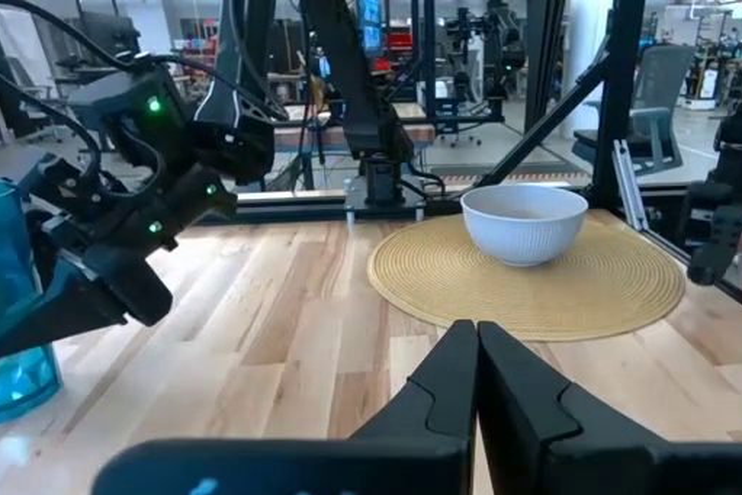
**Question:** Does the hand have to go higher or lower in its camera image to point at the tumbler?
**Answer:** down

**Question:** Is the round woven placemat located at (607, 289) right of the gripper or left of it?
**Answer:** right

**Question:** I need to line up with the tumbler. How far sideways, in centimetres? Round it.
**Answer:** left 33 centimeters

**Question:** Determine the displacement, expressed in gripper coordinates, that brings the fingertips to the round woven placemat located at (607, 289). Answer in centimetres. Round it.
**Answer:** right 18 centimeters; down 15 centimeters; forward 39 centimeters

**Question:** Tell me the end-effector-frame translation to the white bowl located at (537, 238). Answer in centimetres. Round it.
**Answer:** right 10 centimeters; down 10 centimeters; forward 41 centimeters

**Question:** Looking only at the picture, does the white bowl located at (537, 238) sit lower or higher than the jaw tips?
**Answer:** higher

